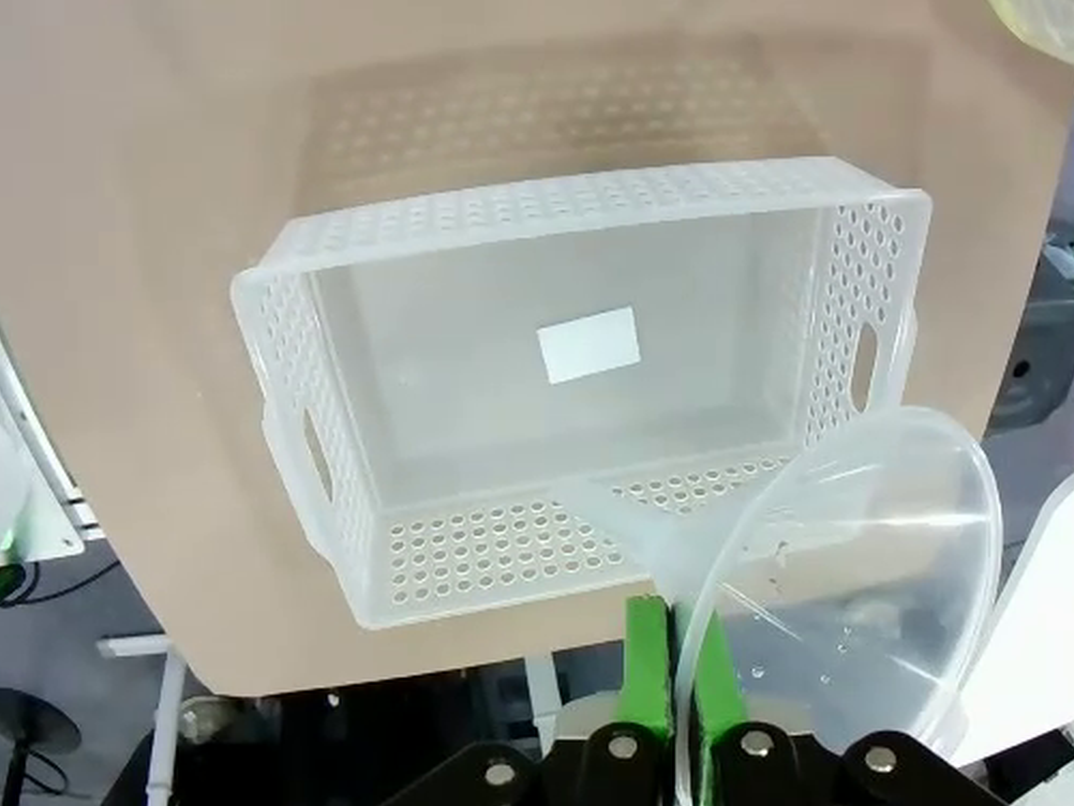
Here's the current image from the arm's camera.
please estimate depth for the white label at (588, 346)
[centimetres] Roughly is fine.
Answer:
40 cm
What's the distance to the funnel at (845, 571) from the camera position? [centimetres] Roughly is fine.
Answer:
18 cm
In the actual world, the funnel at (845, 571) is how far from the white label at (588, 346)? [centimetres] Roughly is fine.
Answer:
25 cm
